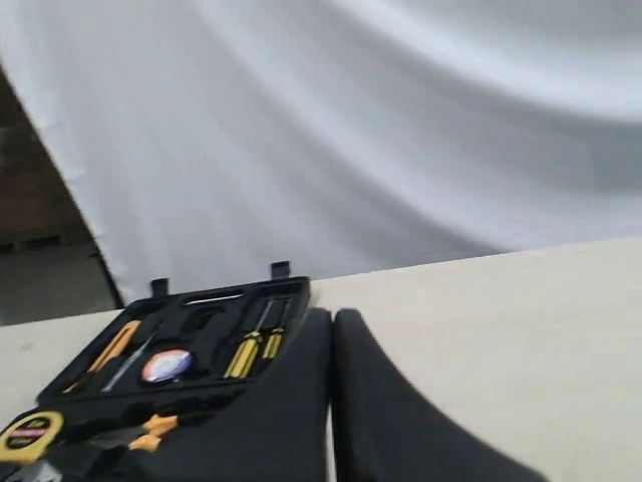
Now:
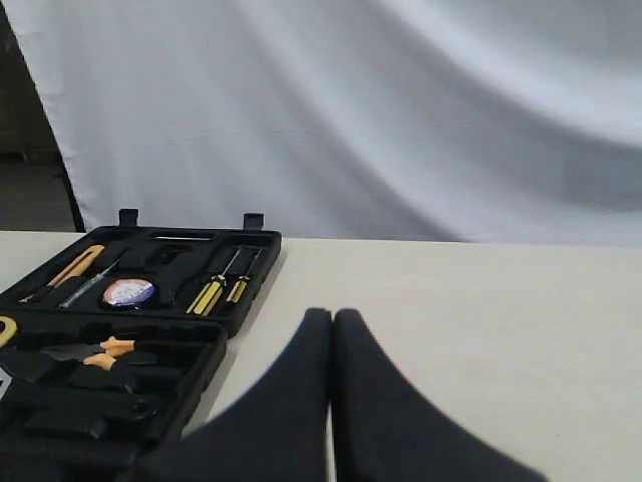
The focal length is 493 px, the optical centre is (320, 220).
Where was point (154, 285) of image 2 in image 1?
[192, 353]
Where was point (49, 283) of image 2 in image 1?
[90, 368]
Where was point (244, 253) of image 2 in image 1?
[275, 304]
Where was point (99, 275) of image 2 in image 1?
[138, 352]
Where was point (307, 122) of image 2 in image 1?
[319, 160]
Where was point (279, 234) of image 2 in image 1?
[307, 278]
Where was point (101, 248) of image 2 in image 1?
[137, 323]
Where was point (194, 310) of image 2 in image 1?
[231, 374]
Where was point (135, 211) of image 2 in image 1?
[166, 280]
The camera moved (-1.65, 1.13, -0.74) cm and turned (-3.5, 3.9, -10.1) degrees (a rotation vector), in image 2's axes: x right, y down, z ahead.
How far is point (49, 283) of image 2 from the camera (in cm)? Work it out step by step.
Same point in image 1: (90, 368)
Lens distortion: small
Without the rotation = (90, 368) rotated by (3.5, -3.9, 10.1) degrees = (31, 294)
Disparity in x = 31 − 49 = -18 px
Pixels from centre = 31 − 320 = -289 px
Depth = (focal length × move right − pixels from centre × move ahead) / disparity = (493 × (-1.65) − (-289) × (-0.74)) / (-18) = (-813.45 − 213.86) / (-18) = -1027.31 / (-18) = 57.1 cm
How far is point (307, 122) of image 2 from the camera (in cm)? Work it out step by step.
Same point in image 1: (319, 160)
Lens distortion: small
Without the rotation = (319, 160) rotated by (3.5, -3.9, 10.1) degrees = (299, 127)
Disparity in x = 299 − 307 = -8 px, too small to triangulate
Depth by eye ≈ 100.0 cm
